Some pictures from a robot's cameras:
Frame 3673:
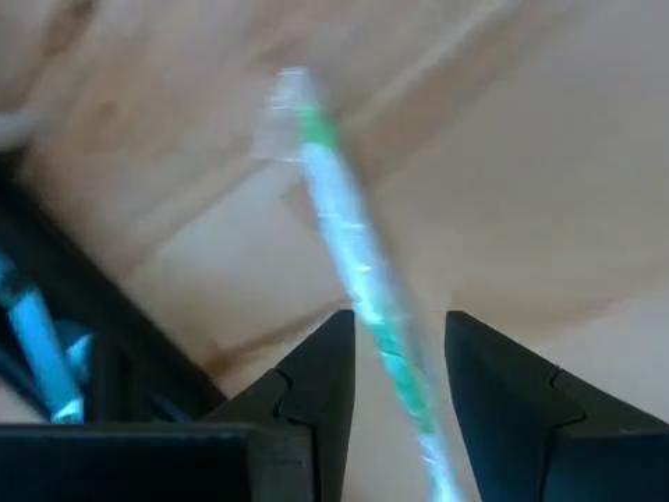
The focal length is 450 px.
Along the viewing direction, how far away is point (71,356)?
17.1 cm.

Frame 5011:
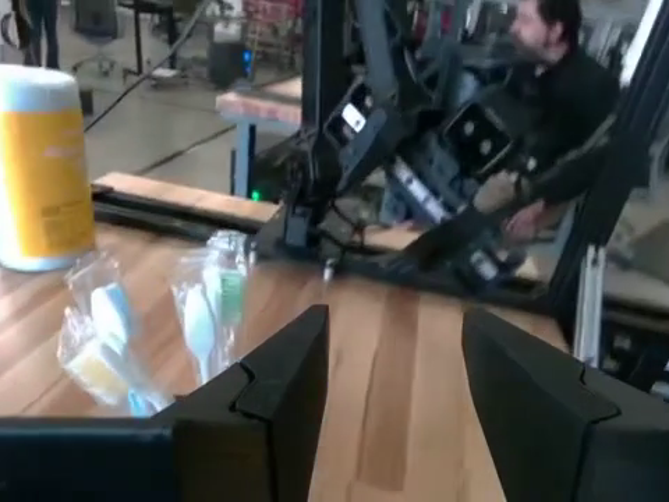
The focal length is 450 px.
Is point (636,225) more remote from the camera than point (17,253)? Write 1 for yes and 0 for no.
1

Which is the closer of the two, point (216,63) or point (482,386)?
Point (482,386).

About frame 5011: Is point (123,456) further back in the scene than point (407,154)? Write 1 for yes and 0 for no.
0

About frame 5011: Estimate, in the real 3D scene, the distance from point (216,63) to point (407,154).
518.0 cm.

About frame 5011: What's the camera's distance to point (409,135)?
34.8 cm.

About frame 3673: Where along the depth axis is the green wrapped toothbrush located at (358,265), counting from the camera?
15.3 cm.

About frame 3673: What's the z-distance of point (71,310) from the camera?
17.0 cm.

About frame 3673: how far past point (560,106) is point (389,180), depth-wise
2.1 cm.

